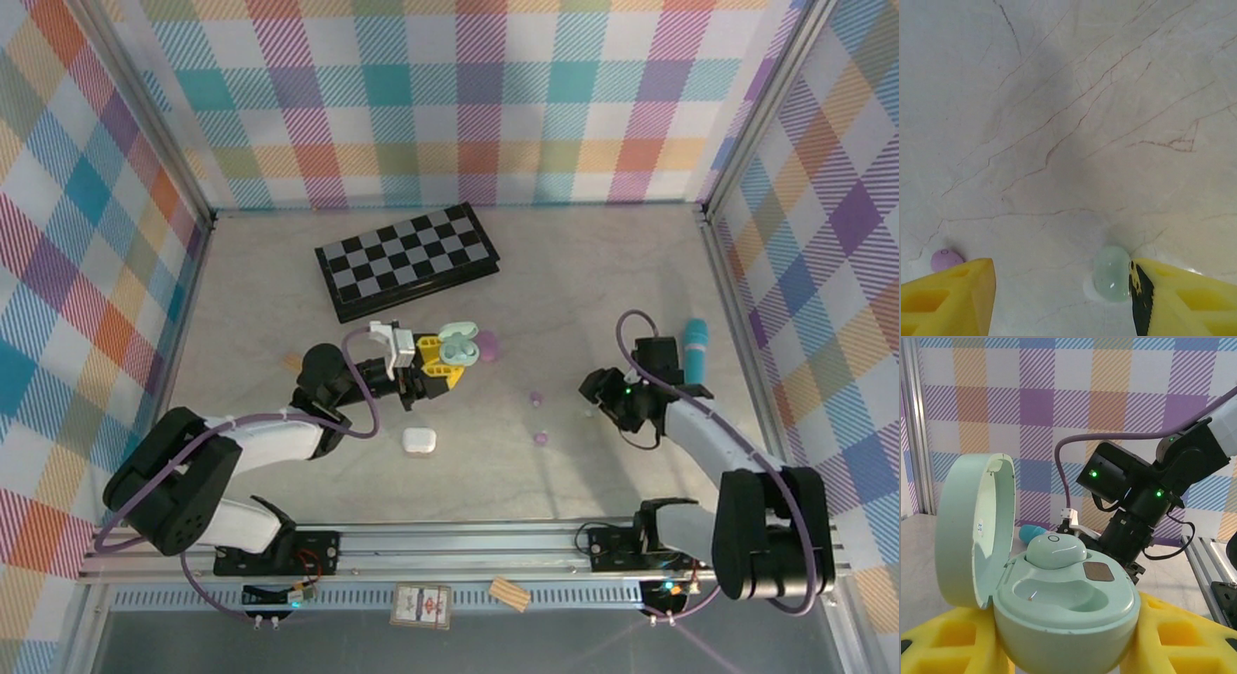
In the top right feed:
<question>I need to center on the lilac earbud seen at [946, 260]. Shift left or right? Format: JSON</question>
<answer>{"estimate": "left"}</answer>
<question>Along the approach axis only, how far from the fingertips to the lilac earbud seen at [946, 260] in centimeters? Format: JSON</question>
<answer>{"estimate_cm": 5.4}</answer>
